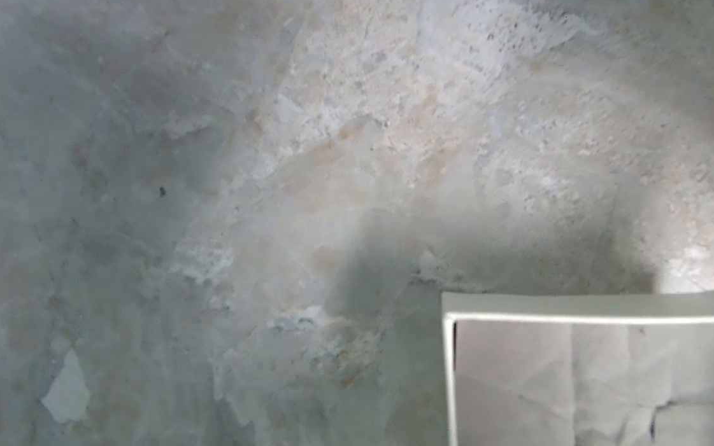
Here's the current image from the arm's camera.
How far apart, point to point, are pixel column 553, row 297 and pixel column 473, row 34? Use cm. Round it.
The segment joining pixel column 553, row 297 and pixel column 473, row 34 has a length of 8cm.

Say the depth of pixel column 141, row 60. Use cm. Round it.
The depth of pixel column 141, row 60 is 15cm.

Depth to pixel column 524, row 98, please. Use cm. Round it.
Pixel column 524, row 98 appears at a camera distance of 12cm.

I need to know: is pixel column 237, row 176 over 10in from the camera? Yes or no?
no

